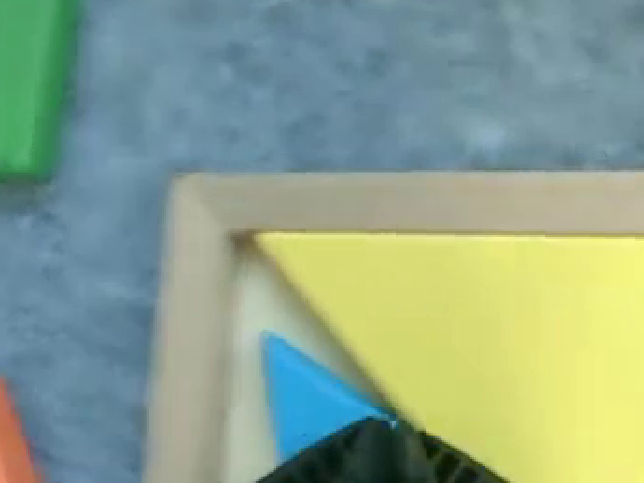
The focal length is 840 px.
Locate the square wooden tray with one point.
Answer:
[577,196]

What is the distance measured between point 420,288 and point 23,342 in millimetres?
68

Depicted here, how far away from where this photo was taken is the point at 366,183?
125 millimetres

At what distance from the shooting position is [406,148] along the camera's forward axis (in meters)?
0.13

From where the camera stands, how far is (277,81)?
0.464 feet

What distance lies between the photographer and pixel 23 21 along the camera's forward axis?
0.15 metres

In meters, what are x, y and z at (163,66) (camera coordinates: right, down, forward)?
(-0.026, -0.029, 0.147)

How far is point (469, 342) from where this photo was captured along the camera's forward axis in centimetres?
11.8

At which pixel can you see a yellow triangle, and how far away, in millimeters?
(577,345), 113 millimeters

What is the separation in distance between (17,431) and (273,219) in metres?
0.06

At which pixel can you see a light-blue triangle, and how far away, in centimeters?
(305, 388), 13.0 centimeters

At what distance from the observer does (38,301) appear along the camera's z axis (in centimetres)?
14.7

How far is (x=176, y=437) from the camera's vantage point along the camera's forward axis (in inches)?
5.09

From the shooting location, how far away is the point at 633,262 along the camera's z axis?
0.371ft

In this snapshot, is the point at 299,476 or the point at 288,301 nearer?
the point at 299,476

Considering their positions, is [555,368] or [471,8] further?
[471,8]

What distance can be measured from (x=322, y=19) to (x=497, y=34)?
0.03 metres

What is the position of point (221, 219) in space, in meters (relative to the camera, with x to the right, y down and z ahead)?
(-0.015, -0.003, 0.132)

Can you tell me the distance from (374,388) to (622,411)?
38 mm
